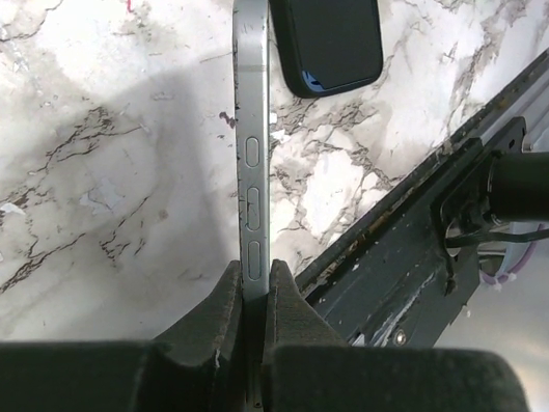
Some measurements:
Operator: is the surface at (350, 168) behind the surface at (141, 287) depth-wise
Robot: Yep
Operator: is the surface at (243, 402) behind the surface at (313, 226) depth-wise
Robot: Nope
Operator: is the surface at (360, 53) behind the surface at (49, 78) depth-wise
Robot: Yep
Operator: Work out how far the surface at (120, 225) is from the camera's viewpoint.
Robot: About 0.158 m
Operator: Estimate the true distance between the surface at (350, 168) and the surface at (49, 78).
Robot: About 0.167 m
